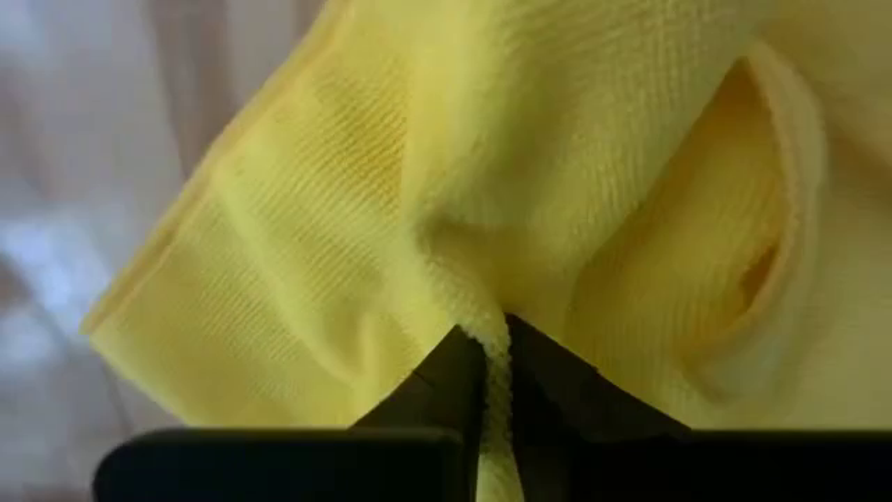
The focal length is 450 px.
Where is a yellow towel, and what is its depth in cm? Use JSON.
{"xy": [544, 159], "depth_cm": 9.5}
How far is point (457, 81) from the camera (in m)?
0.09
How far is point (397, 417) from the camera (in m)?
0.06
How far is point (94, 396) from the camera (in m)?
0.18
